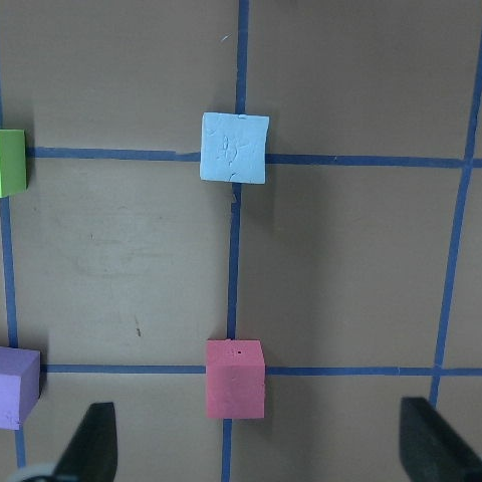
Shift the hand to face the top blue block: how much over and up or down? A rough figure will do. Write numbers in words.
Left by zero centimetres, up by eleven centimetres.
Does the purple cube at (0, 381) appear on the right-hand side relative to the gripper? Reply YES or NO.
NO.
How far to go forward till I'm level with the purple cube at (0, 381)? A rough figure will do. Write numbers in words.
Twenty-nine centimetres.
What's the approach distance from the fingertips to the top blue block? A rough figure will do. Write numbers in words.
Twenty-seven centimetres.
